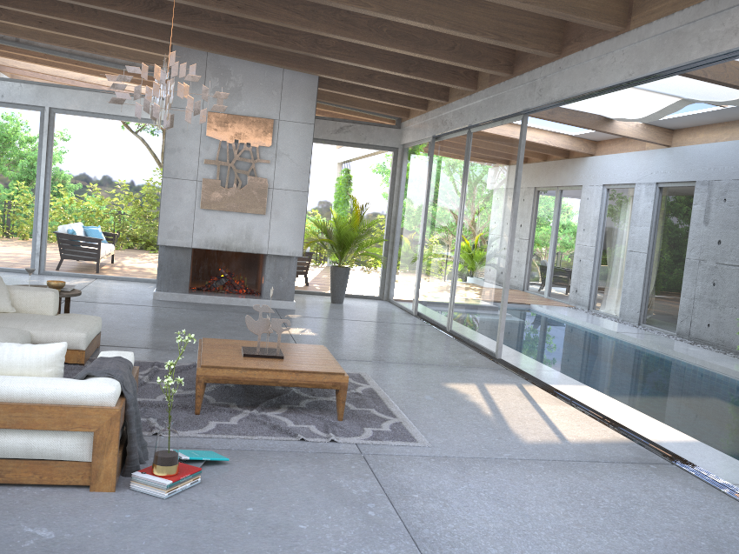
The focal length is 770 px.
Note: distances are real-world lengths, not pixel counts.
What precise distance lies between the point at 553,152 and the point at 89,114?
951 centimetres

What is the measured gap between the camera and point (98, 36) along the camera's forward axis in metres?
10.7

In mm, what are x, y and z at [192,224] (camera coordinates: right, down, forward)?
(-2483, -732, 10796)

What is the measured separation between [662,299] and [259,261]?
6714 millimetres

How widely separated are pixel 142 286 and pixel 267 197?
2.76 meters

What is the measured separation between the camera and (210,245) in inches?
428

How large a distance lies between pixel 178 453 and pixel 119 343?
3877 millimetres

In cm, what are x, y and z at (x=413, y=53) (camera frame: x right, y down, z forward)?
(47, -238, 823)

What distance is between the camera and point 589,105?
1132 cm

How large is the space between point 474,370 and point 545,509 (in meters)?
3.73

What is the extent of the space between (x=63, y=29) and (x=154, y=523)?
9.11 metres

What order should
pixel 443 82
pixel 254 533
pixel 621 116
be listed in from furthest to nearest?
pixel 621 116, pixel 443 82, pixel 254 533

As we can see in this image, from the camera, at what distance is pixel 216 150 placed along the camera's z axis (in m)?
10.8

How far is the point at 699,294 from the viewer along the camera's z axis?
11.8 m

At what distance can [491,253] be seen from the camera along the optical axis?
359 inches

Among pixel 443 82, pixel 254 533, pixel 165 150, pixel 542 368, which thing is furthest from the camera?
pixel 165 150

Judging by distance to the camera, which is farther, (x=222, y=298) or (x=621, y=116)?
(x=621, y=116)

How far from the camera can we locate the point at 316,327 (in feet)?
31.8

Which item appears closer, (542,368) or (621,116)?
(542,368)

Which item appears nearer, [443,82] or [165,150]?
[443,82]

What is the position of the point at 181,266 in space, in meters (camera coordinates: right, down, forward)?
(-2.68, -0.15, 10.95)

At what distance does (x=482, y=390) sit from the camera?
22.8 feet

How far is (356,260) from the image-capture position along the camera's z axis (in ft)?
40.2
